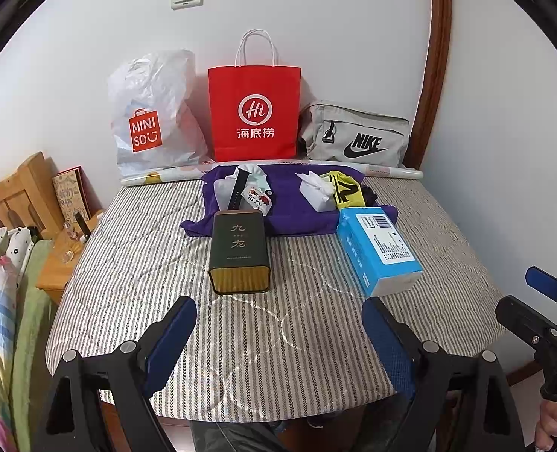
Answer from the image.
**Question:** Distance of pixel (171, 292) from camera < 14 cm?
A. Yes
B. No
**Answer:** B

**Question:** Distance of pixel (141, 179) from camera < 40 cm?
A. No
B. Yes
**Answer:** A

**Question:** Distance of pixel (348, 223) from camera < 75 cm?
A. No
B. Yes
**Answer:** B

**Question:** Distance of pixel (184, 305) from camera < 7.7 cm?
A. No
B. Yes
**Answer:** A

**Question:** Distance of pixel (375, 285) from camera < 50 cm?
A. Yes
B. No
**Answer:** A

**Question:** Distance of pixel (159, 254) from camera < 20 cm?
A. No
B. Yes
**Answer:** A

